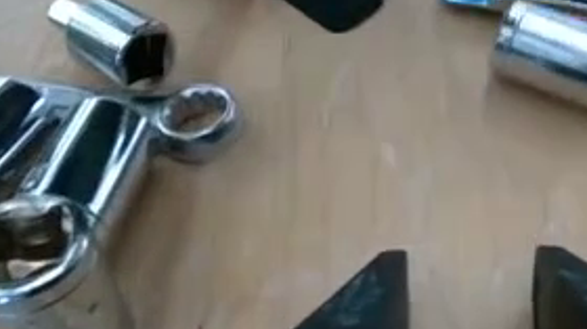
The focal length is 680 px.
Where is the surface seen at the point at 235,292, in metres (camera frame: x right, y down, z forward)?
(-0.009, 0.021, 0.115)

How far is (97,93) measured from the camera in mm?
145

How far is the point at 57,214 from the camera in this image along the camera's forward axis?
0.102m

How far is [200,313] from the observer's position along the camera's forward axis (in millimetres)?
113

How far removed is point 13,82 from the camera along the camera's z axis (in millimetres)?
132

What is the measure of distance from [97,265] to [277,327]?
0.029 metres

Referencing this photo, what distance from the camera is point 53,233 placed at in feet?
0.336

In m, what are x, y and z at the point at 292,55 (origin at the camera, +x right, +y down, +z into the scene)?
(0.000, -0.024, 0.153)

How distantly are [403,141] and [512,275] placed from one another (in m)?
0.036

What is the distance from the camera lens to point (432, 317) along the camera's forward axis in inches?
4.30

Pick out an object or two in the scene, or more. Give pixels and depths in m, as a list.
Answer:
- short chrome socket (558, 49): 0.133 m
- small socket (114, 36): 0.139 m

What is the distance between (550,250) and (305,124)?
5.7 cm

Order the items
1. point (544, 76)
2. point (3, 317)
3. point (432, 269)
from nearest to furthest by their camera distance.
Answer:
1. point (3, 317)
2. point (432, 269)
3. point (544, 76)

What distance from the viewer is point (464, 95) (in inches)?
5.62

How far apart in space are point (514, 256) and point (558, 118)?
0.038 m

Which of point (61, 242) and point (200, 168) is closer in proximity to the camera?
point (61, 242)

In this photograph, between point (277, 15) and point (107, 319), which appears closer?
point (107, 319)

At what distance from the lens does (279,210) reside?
0.411 feet
